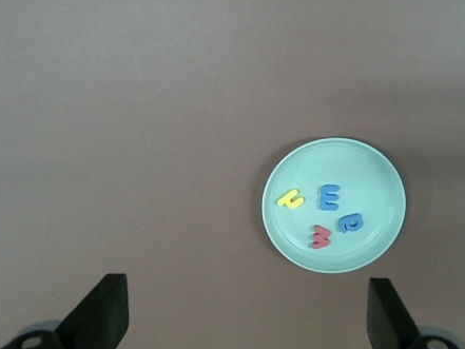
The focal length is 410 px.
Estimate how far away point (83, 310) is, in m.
0.121
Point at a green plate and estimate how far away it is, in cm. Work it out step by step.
Position in the image: (332, 226)
Endpoints: (262, 205), (405, 205)
Apparent size = 405 - 262 = 143 px
Actual size ~ 20.0 cm
Depth = focal length * actual size / apparent size = 410 * 20.0 / 143 = 57.3 cm
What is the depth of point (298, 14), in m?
0.541
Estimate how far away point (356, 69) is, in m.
0.555
